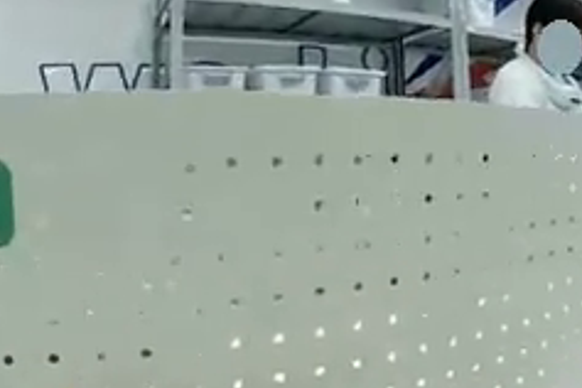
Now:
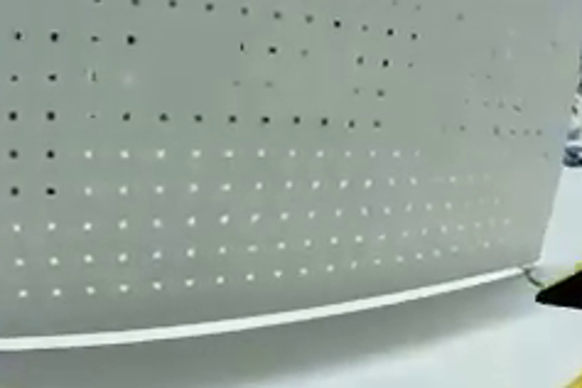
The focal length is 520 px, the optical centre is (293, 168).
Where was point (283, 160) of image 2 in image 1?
out of view
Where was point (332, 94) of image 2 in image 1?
[481, 338]
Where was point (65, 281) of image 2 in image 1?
out of view
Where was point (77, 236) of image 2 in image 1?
out of view
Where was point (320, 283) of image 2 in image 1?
out of view
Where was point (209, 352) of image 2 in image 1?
out of view
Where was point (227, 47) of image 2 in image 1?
[377, 323]
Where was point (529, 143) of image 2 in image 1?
out of view
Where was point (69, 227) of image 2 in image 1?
out of view
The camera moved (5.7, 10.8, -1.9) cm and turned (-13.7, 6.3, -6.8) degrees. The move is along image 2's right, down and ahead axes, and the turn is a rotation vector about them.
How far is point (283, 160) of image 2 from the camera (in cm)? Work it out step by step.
In image 1: out of view, so can't triangulate
Depth by eye ≈ 40.0 cm
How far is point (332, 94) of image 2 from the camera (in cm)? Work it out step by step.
In image 1: (481, 338)
Lens distortion: too large to triangulate
Depth by eye ≈ 40.4 cm
